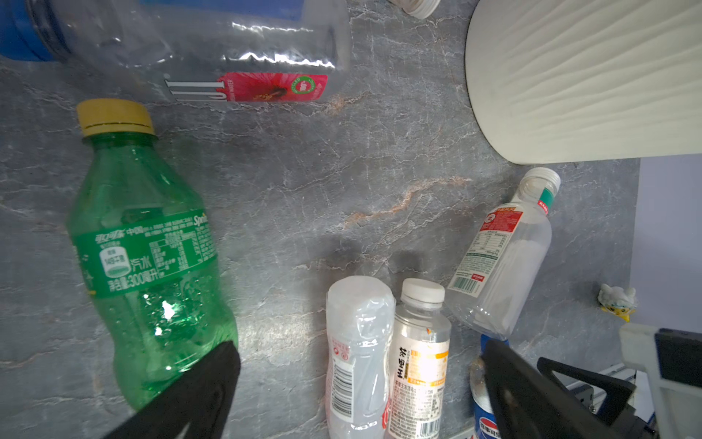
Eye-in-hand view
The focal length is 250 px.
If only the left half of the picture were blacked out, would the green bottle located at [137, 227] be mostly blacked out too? yes
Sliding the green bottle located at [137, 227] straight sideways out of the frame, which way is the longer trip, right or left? right
